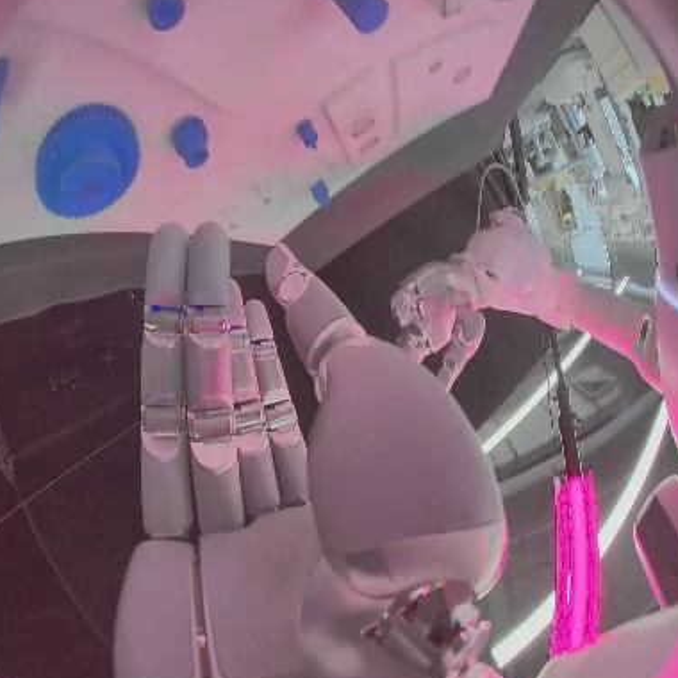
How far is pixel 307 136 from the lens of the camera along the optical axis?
0.174 metres

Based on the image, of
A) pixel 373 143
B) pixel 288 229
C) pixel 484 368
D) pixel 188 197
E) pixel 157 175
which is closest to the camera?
pixel 157 175

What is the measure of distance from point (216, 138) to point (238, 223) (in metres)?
0.128

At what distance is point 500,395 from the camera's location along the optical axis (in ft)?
4.080

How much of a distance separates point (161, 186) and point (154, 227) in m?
0.044

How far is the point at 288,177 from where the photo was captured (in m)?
0.234

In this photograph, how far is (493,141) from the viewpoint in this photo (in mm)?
446

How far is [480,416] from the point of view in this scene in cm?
122.5

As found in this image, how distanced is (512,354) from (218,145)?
156.8 centimetres

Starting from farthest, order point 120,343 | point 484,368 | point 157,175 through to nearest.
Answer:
point 484,368 > point 120,343 > point 157,175

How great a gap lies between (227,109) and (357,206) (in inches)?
13.70

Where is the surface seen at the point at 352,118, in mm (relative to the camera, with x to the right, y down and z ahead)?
(14, -160, 186)

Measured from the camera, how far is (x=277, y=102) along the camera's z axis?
13.6 cm

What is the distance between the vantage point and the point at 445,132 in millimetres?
305

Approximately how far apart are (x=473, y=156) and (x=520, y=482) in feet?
9.427

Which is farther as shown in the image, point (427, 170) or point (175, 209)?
point (427, 170)

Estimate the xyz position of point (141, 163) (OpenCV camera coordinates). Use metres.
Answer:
(-0.121, -0.092, 0.105)

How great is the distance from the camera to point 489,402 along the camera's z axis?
48.31 inches

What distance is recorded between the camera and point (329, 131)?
0.198 metres

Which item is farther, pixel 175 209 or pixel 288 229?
pixel 288 229

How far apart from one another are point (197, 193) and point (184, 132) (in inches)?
2.72

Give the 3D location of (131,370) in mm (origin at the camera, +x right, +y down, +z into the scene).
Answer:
(-585, 61, 519)
